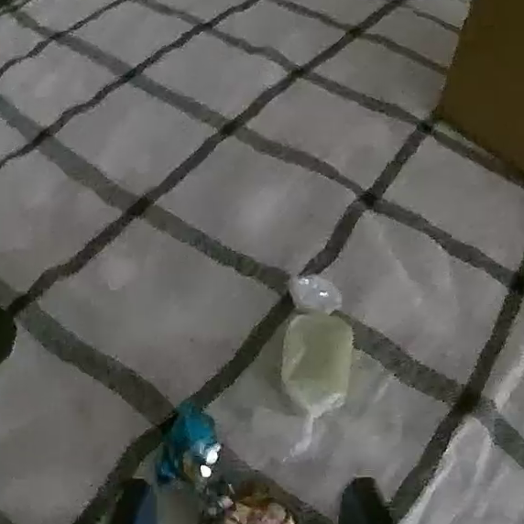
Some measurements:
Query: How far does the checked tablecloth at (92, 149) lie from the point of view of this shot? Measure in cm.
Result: about 19.5 cm
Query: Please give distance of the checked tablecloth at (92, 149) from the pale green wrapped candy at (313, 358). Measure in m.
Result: about 0.117 m
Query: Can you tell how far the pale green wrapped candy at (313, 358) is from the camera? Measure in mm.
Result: about 144 mm
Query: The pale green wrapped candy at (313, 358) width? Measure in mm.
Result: about 19 mm
